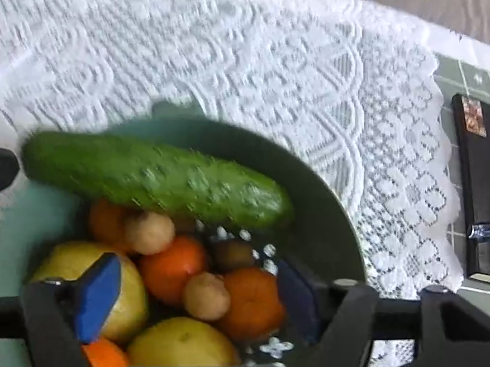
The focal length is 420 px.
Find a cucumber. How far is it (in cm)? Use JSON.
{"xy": [127, 171], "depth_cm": 21.1}
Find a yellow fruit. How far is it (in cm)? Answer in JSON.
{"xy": [182, 342], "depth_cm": 20.0}
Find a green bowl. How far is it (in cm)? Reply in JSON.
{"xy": [46, 216], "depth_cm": 23.7}
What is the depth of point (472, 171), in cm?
32.4
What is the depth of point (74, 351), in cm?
6.5
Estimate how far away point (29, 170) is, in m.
0.208
